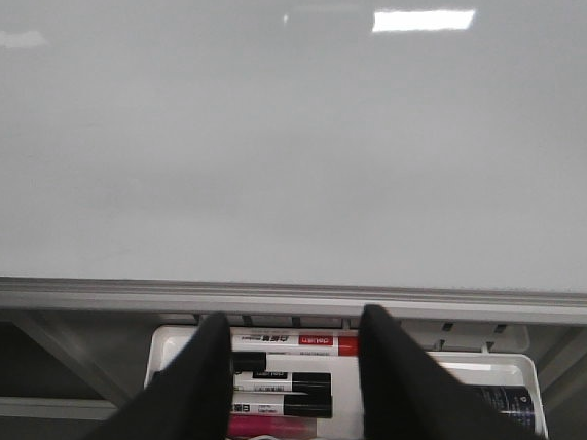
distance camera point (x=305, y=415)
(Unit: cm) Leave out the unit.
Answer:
39.4
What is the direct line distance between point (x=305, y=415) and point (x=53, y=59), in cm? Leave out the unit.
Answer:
30.1
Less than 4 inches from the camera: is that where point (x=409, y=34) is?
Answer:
No.
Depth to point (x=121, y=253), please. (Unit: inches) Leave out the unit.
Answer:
11.1
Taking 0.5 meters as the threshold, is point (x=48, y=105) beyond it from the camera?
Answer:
No.
